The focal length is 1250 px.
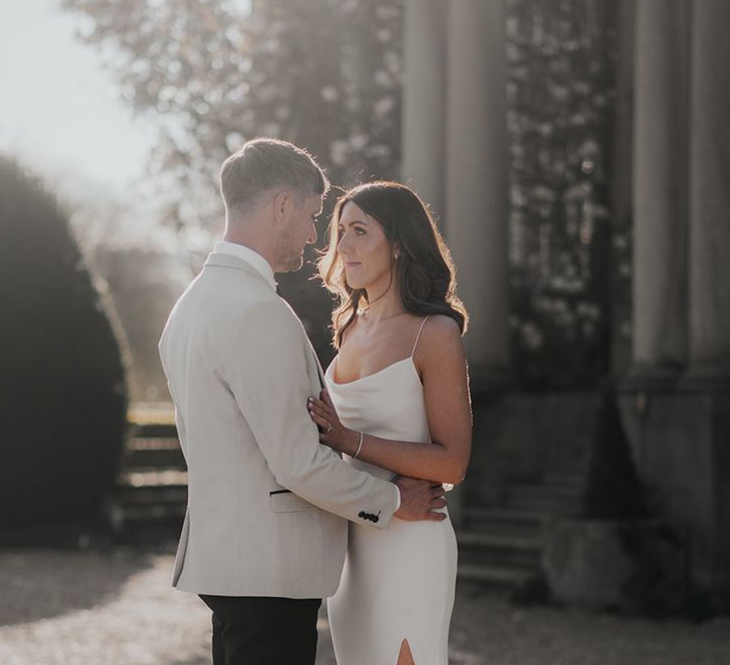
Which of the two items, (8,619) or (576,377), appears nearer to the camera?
(8,619)

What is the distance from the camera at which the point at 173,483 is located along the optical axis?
15.5 metres

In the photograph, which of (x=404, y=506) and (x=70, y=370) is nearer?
(x=404, y=506)

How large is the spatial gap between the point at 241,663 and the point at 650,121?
26.0 feet

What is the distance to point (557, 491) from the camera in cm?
1117

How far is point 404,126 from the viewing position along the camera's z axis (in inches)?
491

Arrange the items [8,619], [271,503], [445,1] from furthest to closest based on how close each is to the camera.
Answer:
[445,1], [8,619], [271,503]

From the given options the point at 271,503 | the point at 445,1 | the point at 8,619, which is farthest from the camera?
the point at 445,1

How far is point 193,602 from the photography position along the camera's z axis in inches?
370

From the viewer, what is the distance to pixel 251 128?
13507 millimetres

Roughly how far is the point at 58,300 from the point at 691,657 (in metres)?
8.34

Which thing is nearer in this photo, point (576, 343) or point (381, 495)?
point (381, 495)

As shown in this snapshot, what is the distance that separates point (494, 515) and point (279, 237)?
8148mm

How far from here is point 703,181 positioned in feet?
30.4

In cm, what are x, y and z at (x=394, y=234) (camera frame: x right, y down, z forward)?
(8, -27, 346)

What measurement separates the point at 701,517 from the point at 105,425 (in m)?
6.98

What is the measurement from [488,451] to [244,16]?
5.73 meters

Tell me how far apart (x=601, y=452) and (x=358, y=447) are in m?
6.13

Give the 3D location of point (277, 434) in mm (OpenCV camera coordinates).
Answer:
(-202, 236, 2896)

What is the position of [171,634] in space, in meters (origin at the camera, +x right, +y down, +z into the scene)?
(-1.24, 1.94, 8.03)

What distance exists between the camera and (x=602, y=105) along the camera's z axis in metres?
13.4

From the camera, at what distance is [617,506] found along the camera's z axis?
9.03m

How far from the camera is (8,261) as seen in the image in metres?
13.2
